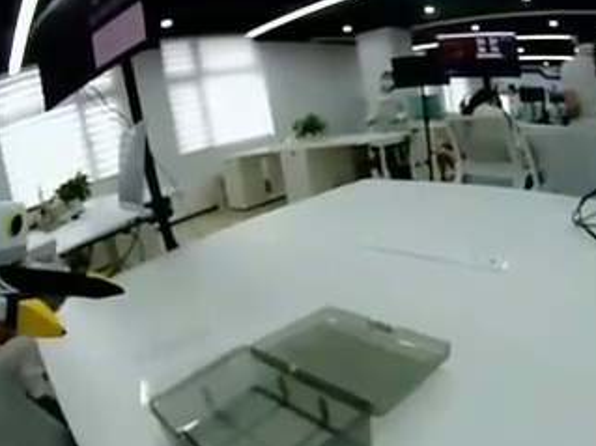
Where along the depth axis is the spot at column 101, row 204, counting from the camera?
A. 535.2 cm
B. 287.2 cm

B

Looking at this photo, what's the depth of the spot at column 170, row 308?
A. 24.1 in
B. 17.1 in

A

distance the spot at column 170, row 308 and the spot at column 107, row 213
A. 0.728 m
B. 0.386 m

A

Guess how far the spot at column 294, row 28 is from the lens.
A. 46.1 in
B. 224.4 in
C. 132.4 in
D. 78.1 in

B

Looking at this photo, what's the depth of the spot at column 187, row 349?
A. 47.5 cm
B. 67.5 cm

A

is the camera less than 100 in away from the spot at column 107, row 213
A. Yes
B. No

A

